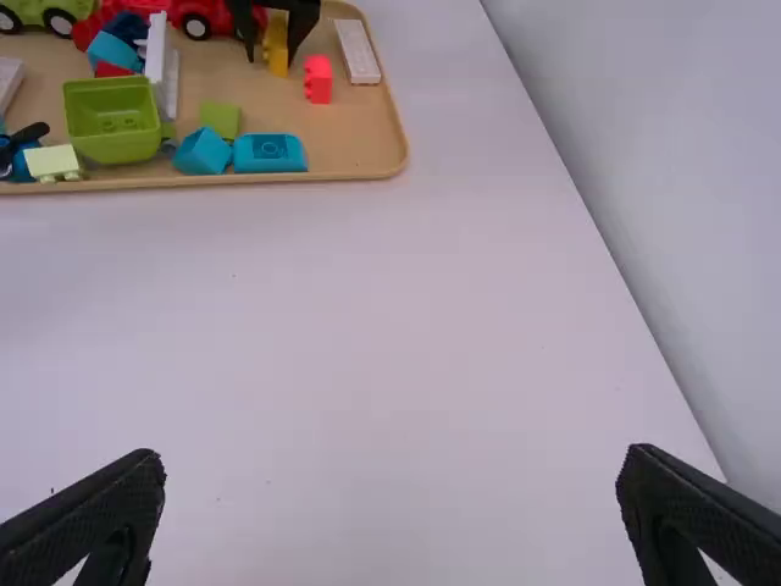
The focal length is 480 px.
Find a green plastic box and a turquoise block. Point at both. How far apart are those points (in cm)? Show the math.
Green plastic box: pixel (112, 116), depth ~ 39.5 cm
Turquoise block: pixel (259, 153), depth ~ 41.5 cm
Difference across the image ~ 12.0 cm
Depth difference = 41.5 - 39.5 = 2.0 cm
Distance = sqrt(difference across the image**2 + depth difference**2) = sqrt(12.0**2 + 2.0**2) = 12.2 cm
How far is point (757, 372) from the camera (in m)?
0.364
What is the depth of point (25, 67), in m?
0.430
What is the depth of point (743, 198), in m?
0.363
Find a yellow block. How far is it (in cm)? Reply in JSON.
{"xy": [275, 39], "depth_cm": 47.3}
